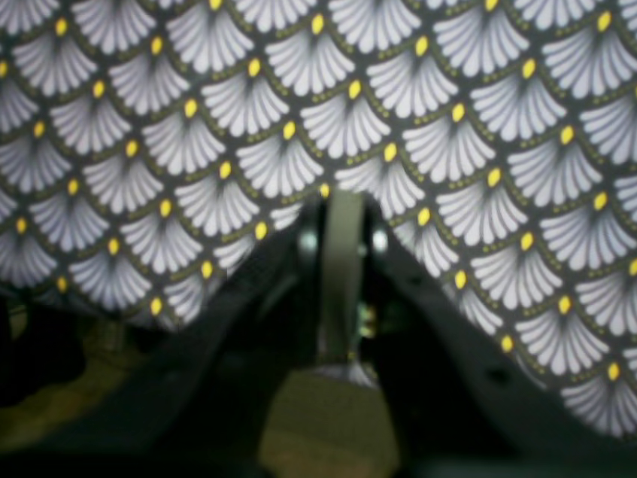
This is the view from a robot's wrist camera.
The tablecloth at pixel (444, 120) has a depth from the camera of 15 centimeters.
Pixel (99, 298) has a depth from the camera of 17 centimeters.
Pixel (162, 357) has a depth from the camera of 7 centimeters.
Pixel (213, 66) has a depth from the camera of 16 centimeters.
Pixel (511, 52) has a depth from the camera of 14 centimeters.
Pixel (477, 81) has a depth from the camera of 15 centimeters.
